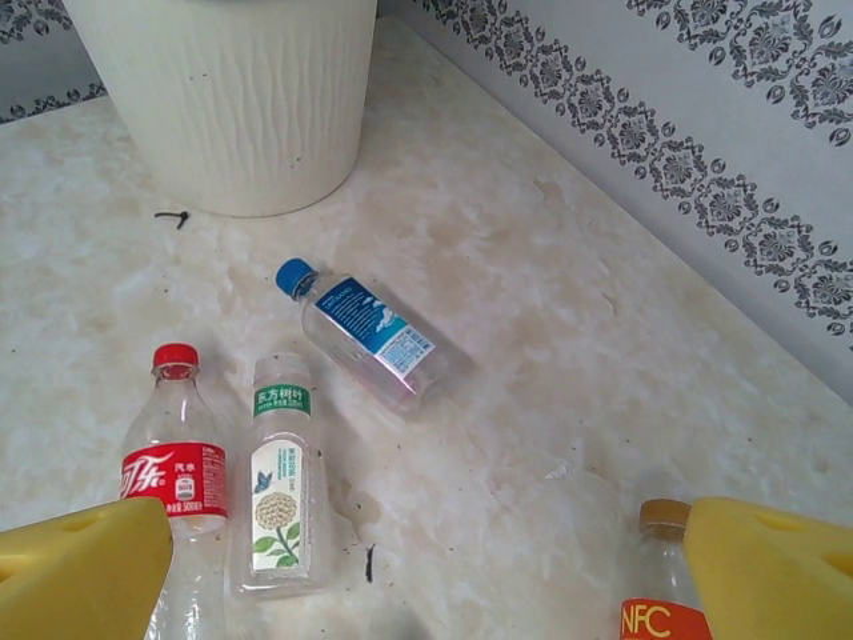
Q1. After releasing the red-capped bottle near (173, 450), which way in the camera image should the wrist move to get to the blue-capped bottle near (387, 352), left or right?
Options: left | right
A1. right

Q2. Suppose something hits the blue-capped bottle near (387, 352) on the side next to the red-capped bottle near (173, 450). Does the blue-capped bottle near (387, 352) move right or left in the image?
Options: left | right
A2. right

